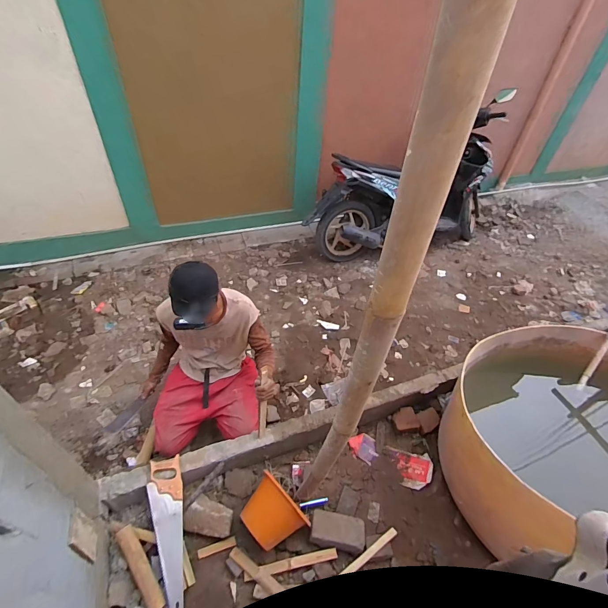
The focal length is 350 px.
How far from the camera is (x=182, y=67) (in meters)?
2.086

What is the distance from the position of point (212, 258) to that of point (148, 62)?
1.267 meters

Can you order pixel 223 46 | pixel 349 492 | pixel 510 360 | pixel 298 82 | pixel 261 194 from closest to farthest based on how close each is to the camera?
pixel 349 492, pixel 510 360, pixel 223 46, pixel 298 82, pixel 261 194

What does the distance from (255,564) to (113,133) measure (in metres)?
2.380

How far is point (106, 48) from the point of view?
6.123 ft

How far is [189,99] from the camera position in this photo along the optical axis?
2.226m

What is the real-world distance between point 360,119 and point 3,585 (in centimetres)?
288.7

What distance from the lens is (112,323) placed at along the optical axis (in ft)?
7.180

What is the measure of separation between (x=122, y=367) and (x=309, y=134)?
6.635ft

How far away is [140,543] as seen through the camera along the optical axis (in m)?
1.161

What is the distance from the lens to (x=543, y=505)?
102.1cm

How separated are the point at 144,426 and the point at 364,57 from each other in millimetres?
2646

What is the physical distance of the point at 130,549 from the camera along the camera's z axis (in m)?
1.126

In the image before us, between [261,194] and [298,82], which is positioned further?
[261,194]

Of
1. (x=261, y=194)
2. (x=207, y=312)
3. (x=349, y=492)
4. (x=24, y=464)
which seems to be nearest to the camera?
(x=24, y=464)

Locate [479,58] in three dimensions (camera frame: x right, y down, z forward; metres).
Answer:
(0.154, -0.215, 0.305)

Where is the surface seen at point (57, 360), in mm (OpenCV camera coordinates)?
(-1398, 321, 1973)

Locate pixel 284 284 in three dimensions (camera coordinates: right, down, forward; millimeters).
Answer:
(-144, -141, 2556)

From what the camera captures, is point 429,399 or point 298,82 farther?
point 298,82

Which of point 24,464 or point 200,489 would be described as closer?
point 24,464

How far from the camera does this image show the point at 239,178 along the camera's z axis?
105.98 inches

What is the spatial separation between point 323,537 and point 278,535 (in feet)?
0.540

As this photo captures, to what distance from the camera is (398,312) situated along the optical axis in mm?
535
